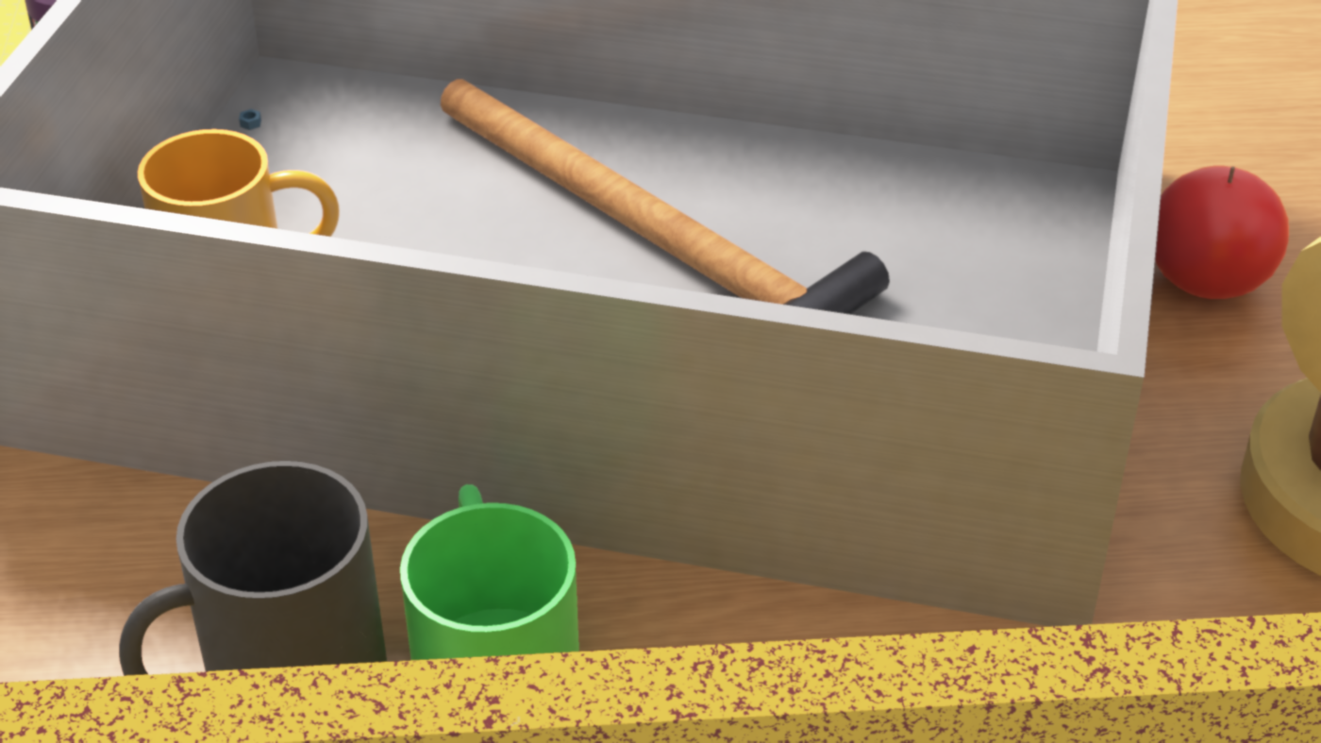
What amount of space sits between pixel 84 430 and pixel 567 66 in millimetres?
419

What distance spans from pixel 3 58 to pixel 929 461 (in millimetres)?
1852

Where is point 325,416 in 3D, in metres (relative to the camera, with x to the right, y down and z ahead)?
(-0.169, 0.023, 1.038)

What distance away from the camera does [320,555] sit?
0.981 metres

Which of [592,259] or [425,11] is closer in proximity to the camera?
[592,259]

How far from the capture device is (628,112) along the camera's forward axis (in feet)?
4.403

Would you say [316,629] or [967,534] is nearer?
[316,629]

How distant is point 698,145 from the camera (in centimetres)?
131.4

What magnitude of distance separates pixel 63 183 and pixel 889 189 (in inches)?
19.44

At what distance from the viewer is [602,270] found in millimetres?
1220

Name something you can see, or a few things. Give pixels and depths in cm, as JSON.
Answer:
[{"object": "nut", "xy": [250, 119], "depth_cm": 132.5}, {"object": "hammer", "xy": [660, 214], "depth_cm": 122.0}]

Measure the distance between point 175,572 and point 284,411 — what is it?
99 mm

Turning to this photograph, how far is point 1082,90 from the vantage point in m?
1.262

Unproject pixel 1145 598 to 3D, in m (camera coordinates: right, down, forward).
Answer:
(0.243, 0.114, 1.030)

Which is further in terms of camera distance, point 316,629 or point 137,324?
point 137,324

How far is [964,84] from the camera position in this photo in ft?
4.194

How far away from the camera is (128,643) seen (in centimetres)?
90.6

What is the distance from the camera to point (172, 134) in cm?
127.4
